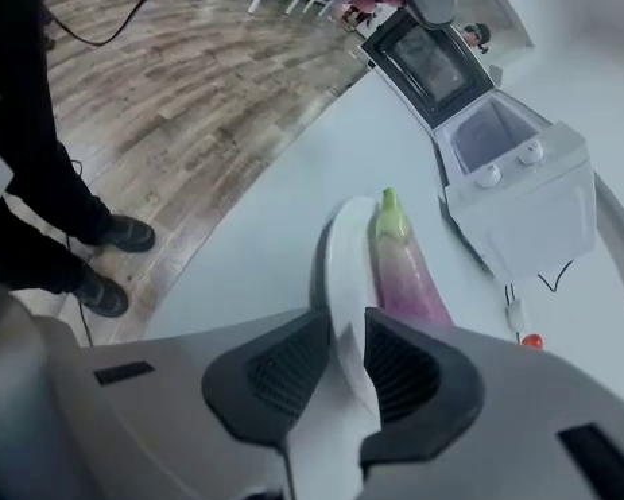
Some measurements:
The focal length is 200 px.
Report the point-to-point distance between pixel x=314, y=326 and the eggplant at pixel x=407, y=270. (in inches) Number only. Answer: 2.8
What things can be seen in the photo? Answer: Gripper, plate edge-on, eggplant, open microwave, table, wooden floor, person's legs
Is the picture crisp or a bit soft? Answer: The picture is a bit soft, with fine details somewhat blurred.
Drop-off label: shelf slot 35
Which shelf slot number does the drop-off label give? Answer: Slot 35
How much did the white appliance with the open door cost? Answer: I can't tell its price from the photo.
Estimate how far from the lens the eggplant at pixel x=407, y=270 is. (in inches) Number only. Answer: 5.1
